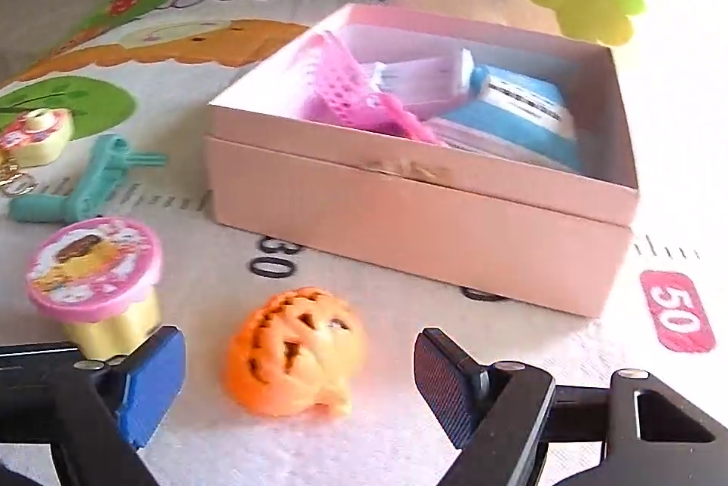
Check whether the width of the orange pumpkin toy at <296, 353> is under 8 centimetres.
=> Yep.
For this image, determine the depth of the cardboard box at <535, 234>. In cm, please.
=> 21.8 centimetres.
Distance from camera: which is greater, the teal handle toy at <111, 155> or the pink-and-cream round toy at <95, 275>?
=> The teal handle toy.
